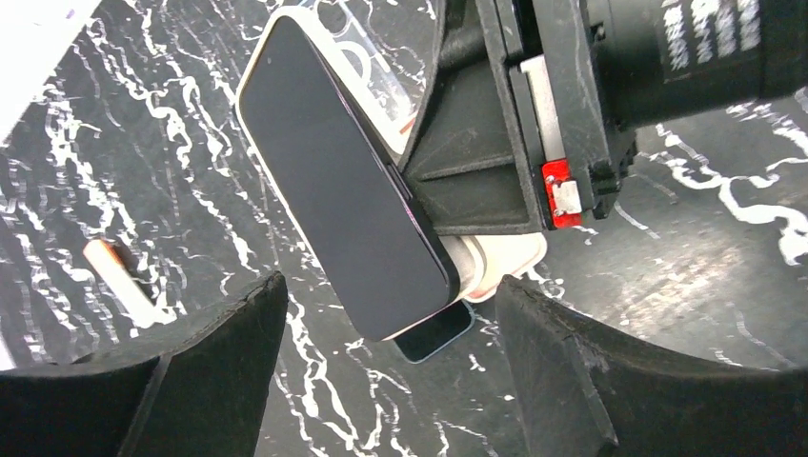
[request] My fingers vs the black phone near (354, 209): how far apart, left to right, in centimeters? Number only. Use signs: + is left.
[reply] 1.5
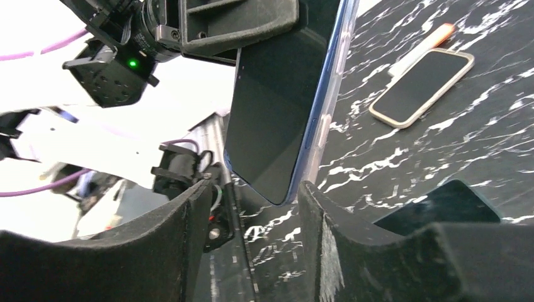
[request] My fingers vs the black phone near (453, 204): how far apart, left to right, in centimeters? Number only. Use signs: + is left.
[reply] -22.0
